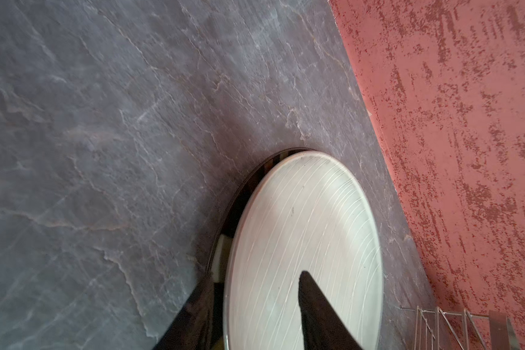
Does the white plate located at (305, 225) sit on the left-hand side of the gripper in this picture?
no
What's the remaining forward stroke to the white plate located at (305, 225)? I need it in m. Number only.
0.087
